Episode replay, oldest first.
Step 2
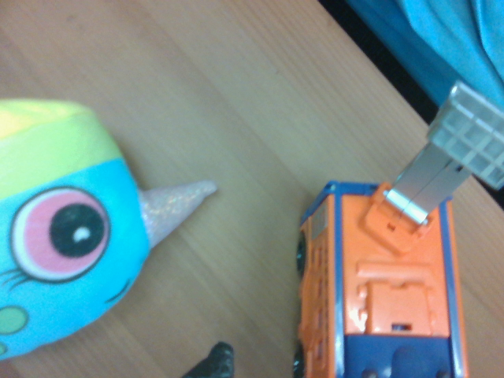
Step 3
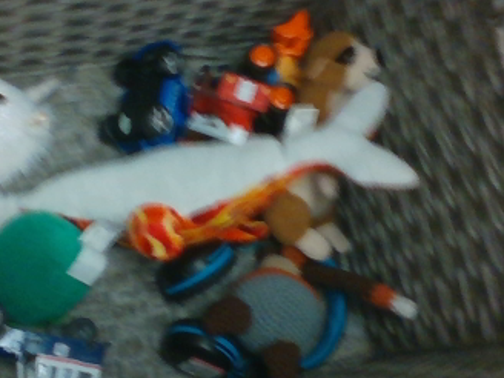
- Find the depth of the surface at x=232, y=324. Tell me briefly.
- The surface at x=232, y=324 sits 897 mm from the camera.
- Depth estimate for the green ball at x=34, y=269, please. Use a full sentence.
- The depth at the green ball at x=34, y=269 is 858 mm.
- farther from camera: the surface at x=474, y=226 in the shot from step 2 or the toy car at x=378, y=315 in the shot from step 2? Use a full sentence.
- Comparing the surface at x=474, y=226 in the shot from step 2 with the toy car at x=378, y=315 in the shot from step 2, the object at greater depth is the surface at x=474, y=226 in the shot from step 2.
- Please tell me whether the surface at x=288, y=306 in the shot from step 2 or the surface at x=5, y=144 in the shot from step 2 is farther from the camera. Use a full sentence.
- Between the surface at x=5, y=144 in the shot from step 2 and the surface at x=288, y=306 in the shot from step 2, the one that lies farther from the camera is the surface at x=288, y=306 in the shot from step 2.
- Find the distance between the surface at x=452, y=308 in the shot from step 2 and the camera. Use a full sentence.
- Along the camera's viewing axis, the surface at x=452, y=308 in the shot from step 2 is 159 mm out.
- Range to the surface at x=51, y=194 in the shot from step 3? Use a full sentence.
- Relative to the camera, the surface at x=51, y=194 in the shot from step 3 sits at a depth of 893 mm.
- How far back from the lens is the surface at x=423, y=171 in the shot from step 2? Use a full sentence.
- The surface at x=423, y=171 in the shot from step 2 sits 152 mm from the camera.
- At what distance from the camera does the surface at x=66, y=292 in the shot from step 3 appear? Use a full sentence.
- The range from the camera to the surface at x=66, y=292 in the shot from step 3 is 864 mm.
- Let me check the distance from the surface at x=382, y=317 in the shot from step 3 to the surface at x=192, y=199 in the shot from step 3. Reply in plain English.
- Straight-line distance, the surface at x=382, y=317 in the shot from step 3 to the surface at x=192, y=199 in the shot from step 3: 237 mm.
